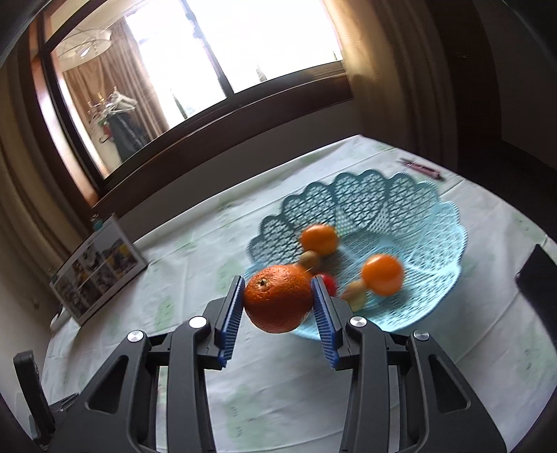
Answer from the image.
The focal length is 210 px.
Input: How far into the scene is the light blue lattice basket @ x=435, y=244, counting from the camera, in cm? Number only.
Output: 16.6
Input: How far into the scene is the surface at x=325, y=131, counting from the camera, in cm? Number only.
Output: 74.2
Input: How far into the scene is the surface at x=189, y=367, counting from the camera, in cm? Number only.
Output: 5.2
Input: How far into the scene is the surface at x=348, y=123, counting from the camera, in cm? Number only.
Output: 73.9
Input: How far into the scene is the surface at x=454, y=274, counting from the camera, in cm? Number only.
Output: 11.0
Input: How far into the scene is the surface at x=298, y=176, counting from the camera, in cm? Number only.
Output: 43.9
